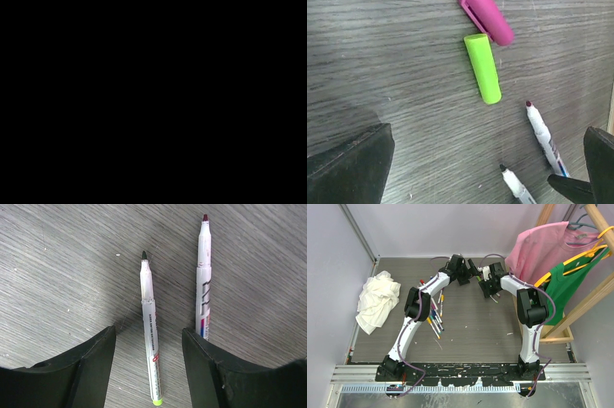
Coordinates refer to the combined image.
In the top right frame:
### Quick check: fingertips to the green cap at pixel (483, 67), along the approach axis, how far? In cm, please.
approx. 3.8 cm

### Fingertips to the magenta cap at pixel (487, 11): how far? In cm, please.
approx. 5.9 cm

